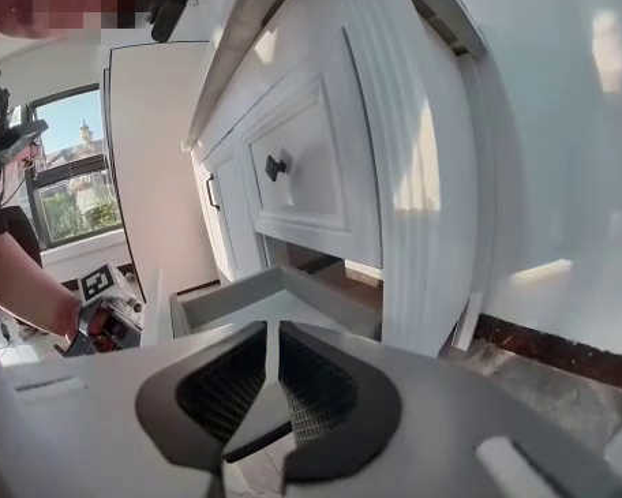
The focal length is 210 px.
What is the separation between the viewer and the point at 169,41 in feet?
2.75

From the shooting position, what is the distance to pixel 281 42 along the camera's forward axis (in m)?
0.17

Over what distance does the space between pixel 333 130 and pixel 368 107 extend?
4.5 centimetres

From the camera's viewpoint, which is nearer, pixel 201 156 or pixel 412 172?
pixel 412 172

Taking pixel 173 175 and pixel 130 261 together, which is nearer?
pixel 173 175

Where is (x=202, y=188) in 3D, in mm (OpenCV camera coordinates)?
(-454, -249, 764)

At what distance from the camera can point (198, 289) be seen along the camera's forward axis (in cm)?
110.7

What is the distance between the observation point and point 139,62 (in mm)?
753

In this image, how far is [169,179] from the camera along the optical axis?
979mm

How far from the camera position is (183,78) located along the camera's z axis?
94.7 cm

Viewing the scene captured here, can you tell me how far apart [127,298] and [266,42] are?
41.4 cm

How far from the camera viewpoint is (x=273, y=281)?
347 mm

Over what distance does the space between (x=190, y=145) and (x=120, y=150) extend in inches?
24.90

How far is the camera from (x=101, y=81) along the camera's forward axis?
32.12 inches

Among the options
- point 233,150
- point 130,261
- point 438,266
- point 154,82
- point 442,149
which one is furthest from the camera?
point 130,261

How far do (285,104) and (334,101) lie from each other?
0.08 m

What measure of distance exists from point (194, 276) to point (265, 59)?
3.828 ft

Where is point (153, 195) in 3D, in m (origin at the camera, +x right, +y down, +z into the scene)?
(-0.891, -0.288, 0.934)

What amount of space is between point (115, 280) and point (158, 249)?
3.129ft

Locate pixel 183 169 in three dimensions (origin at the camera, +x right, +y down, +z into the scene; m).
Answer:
(-0.754, -0.466, 1.020)

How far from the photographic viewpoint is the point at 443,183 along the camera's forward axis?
0.425 feet

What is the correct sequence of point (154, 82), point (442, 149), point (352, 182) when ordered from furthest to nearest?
point (154, 82) > point (352, 182) > point (442, 149)
